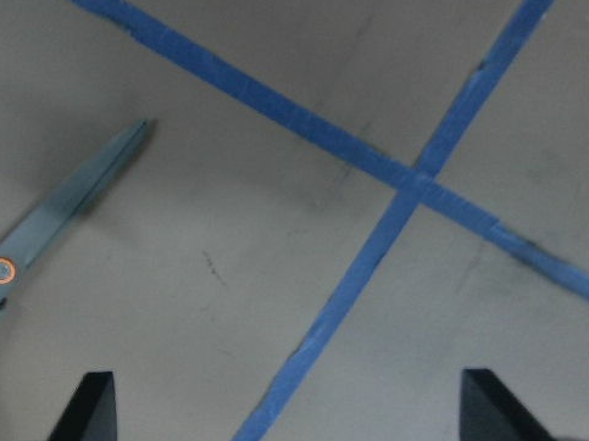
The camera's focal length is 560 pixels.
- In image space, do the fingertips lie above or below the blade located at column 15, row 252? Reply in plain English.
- In the image, the fingertips are below the blade located at column 15, row 252.
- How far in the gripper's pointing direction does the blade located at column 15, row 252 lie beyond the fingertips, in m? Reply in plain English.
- Along where the gripper points, the separation between its tips and the blade located at column 15, row 252 is 0.065 m.
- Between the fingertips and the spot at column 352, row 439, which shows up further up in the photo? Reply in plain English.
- The fingertips are further up in the photo.
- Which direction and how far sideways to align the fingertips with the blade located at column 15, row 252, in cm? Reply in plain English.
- The left/right displacement of the blade located at column 15, row 252 relative to the tool tip is 10.1 cm to the left.
